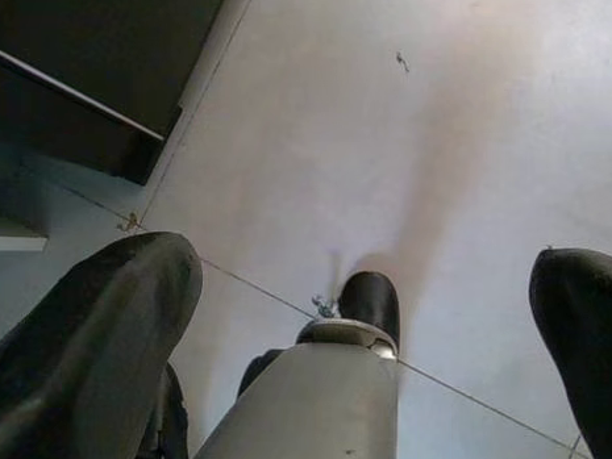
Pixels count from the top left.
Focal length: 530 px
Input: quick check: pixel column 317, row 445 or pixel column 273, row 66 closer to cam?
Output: pixel column 317, row 445
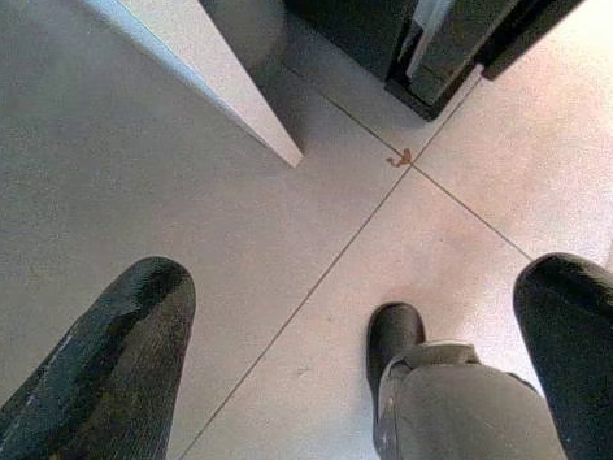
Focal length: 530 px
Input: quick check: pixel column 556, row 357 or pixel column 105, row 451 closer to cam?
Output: pixel column 105, row 451
